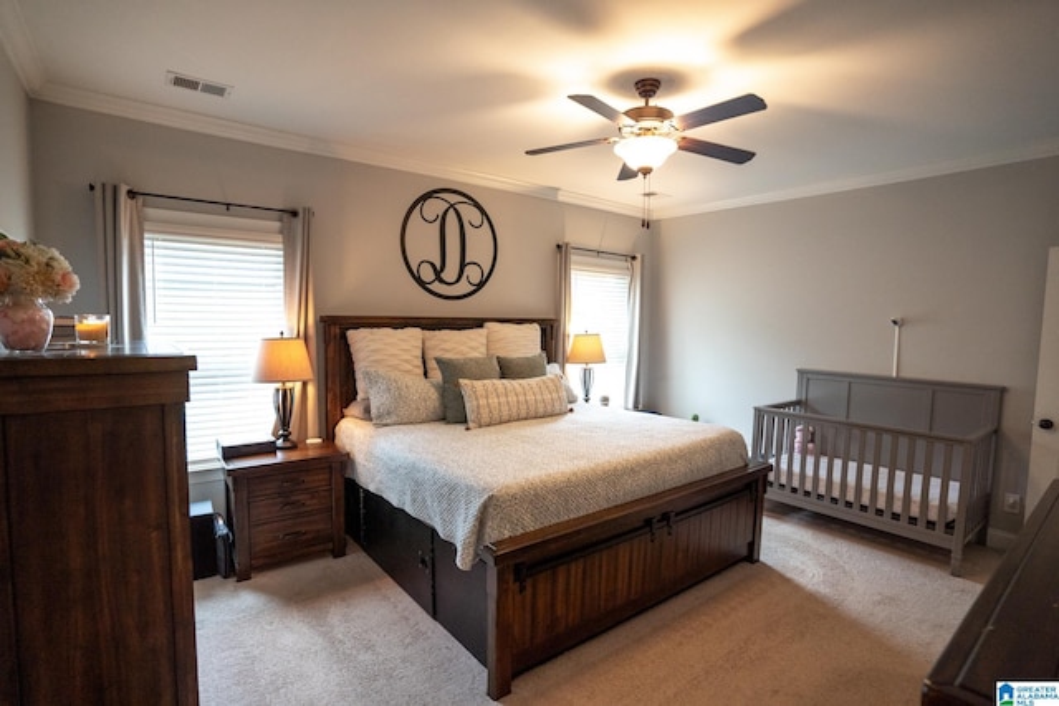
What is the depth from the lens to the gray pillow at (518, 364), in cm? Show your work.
Opposite edges: (498, 368), (547, 364)
Real span parallel to the image plane ~ 35.9 cm
Span in the image = sqrt((547 - 498)**2 + (368 - 364)**2) = 49 px
Focal length ~ 520 px
Depth = focal length * real span / span in the image = 520 * 35.9 / 49 = 381.0 cm
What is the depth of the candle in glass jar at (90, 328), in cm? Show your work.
Opposite edges: (74, 329), (110, 329)
Real span parallel to the image plane ~ 10.7 cm
Span in the image = 110 - 74 = 36 px
Depth = focal length * real span / span in the image = 520 * 10.7 / 36 = 154.6 cm
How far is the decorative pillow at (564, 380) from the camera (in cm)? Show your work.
Opposite edges: (549, 363), (575, 404)
Real span parallel to the image plane ~ 39.6 cm
Span in the image = sqrt((575 - 549)**2 + (404 - 363)**2) = 49 px
Depth = focal length * real span / span in the image = 520 * 39.6 / 49 = 420.2 cm
